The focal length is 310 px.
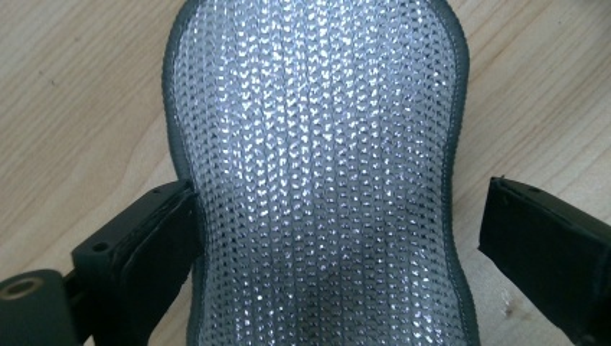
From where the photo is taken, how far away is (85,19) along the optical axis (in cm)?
11.2

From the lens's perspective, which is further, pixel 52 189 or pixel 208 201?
pixel 52 189

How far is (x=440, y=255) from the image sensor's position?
9.7 cm

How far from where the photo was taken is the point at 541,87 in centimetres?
10.3

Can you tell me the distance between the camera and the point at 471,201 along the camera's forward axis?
4.15 inches

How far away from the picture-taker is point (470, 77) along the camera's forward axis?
0.343 feet

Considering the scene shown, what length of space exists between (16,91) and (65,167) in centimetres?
3.3

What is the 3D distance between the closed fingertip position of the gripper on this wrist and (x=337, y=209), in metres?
0.02

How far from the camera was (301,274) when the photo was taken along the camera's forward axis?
97 mm

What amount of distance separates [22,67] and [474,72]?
6.35 inches

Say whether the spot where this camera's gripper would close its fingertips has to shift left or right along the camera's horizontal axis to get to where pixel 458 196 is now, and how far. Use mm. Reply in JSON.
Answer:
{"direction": "right", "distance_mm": 42}

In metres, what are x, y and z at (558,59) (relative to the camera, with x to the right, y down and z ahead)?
(0.084, -0.037, 0.102)

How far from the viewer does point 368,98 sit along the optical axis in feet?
0.31

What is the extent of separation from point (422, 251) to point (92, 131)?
12.2cm

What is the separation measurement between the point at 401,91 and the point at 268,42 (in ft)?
0.14

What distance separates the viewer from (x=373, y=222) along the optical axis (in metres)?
0.10

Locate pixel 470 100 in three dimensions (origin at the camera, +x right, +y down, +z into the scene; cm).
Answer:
(5.6, -2.4, 10.5)

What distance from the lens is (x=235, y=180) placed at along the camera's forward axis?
96mm

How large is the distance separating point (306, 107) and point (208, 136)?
32mm

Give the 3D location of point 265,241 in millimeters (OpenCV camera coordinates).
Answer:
(-12, 21, 96)

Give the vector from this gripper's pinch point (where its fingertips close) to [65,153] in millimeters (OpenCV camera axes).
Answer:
(-99, -14, 2)

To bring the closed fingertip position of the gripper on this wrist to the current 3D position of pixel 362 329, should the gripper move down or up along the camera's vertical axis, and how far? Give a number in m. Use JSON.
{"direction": "down", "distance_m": 0.042}

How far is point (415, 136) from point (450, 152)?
1.3 cm
